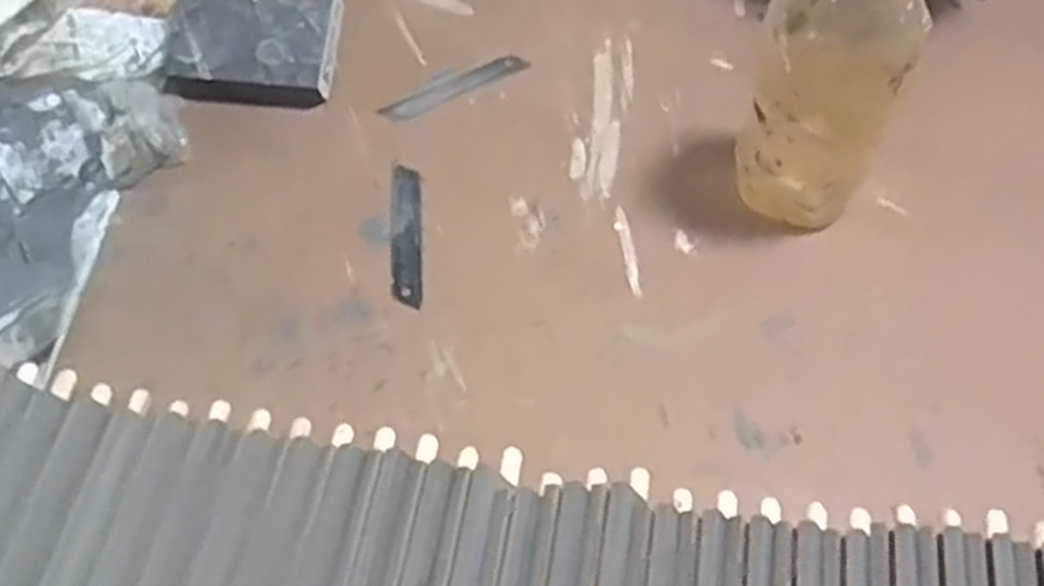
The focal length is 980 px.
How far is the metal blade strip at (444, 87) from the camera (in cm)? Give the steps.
Edges: (384, 116), (519, 57)
True size ≈ 9.3 cm
Apparent size = √((519 − 384)² + (116 − 57)²) = 147 px
Distance from the camera = focal length × true size / apparent size = 980 × 9.3 / 147 = 62.0 cm
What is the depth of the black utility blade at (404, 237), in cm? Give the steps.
Edges: (405, 166), (406, 305)
True size ≈ 8.0 cm
Apparent size = √((406 − 405)² + (305 − 166)²) = 139 px
Distance from the camera = focal length × true size / apparent size = 980 × 8.0 / 139 = 56.4 cm
